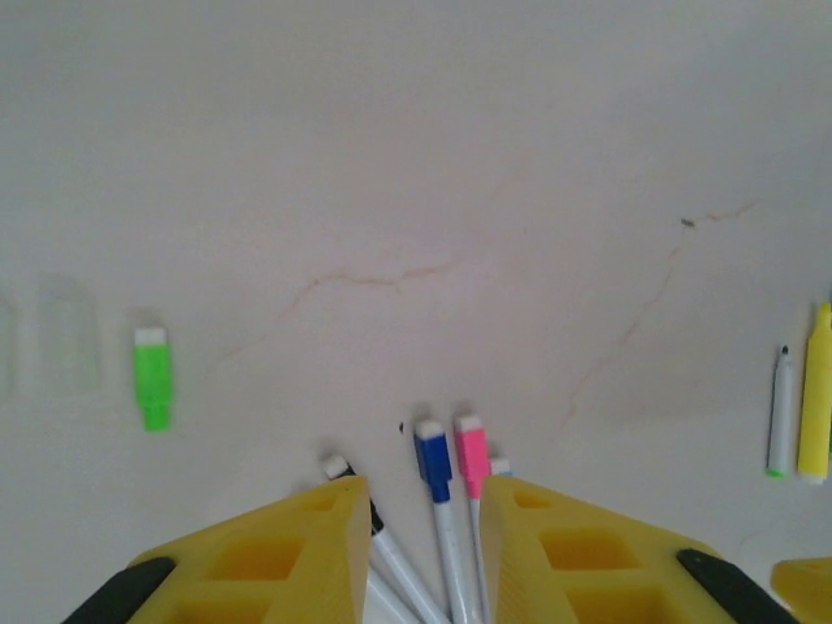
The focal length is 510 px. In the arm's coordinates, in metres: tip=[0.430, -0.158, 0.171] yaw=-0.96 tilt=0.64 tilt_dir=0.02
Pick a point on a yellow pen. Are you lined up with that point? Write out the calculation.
Yellow pen: at (813, 455)
Where the gripper would land if lowered straight down: (299, 410)
Offset right in the picture ≈ 0.338 m
Offset up in the picture ≈ -0.047 m
Picture right, in the arm's axes = (cos(yaw), sin(yaw)) = (cos(-0.96), sin(-0.96)) = (0.574, -0.819)
Picture up, in the arm's axes = (-sin(yaw), cos(yaw)) = (0.819, 0.574)
Move = offset right * picture right + offset up * picture up = 0.338 * (0.574, -0.819) + (-0.047) * (0.819, 0.574) = (0.156, -0.304) m
Target = tip + move = (0.430, -0.158) + (0.156, -0.304) = (0.586, -0.462) m
Length of the move = sqrt(0.156^2 + (-0.304)^2) = 0.342 m
Lined up (within 0.02 m)? 0.342 >= 0.02, so no
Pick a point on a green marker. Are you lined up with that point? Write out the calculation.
Green marker: at (151, 354)
Where the gripper would land if lowered straight down: (299, 410)
Offset right in the picture ≈ -0.060 m
Offset up in the picture ≈ 0.026 m
Picture right, in the arm's axes = (cos(yaw), sin(yaw)) = (cos(-0.96), sin(-0.96)) = (0.574, -0.819)
Picture up, in the arm's axes = (-sin(yaw), cos(yaw)) = (0.819, 0.574)
Move = offset right * picture right + offset up * picture up = -0.060 * (0.574, -0.819) + 0.026 * (0.819, 0.574) = (-0.013, 0.064) m
Target = tip + move = (0.430, -0.158) + (-0.013, 0.064) = (0.417, -0.094) m
Length of the move = sqrt((-0.013)^2 + 0.064^2) = 0.065 m
Lined up (within 0.02 m)? 0.065 >= 0.02, so no
